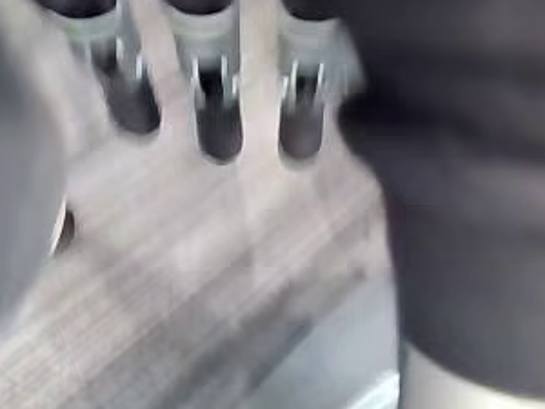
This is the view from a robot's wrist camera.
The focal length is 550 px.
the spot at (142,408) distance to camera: 58.6 centimetres
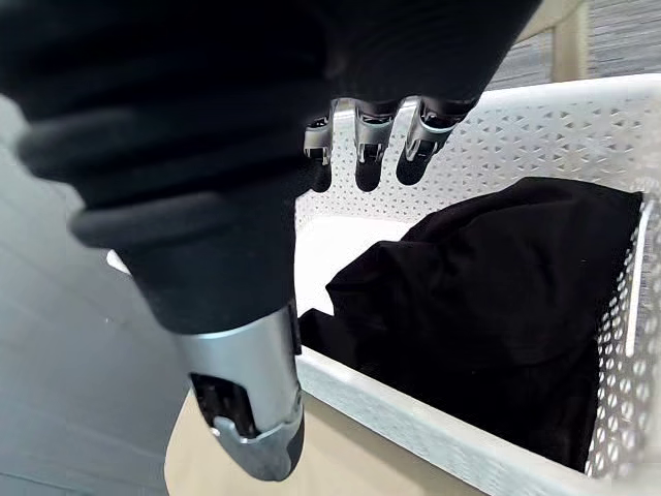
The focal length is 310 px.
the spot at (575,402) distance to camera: 15.7 centimetres
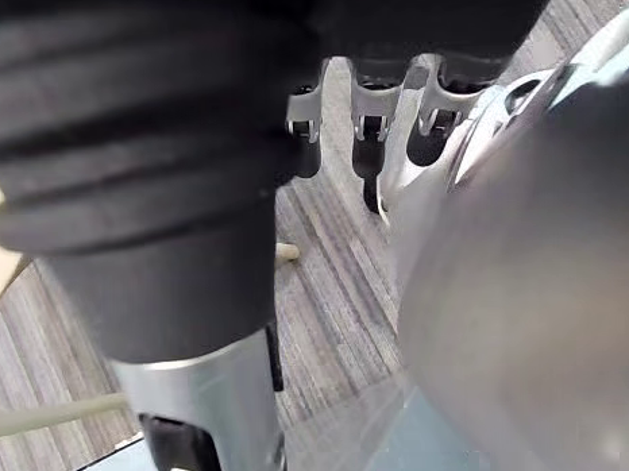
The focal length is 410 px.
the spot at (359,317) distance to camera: 65.5 centimetres
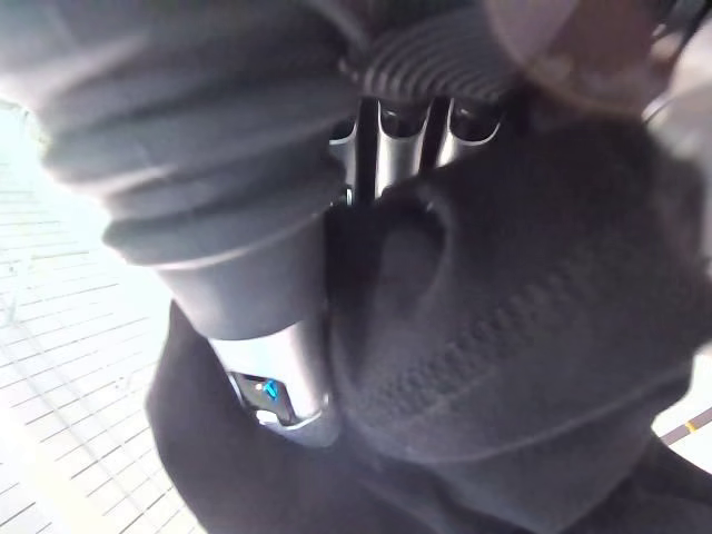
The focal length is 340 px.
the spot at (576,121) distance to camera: 6.5 centimetres
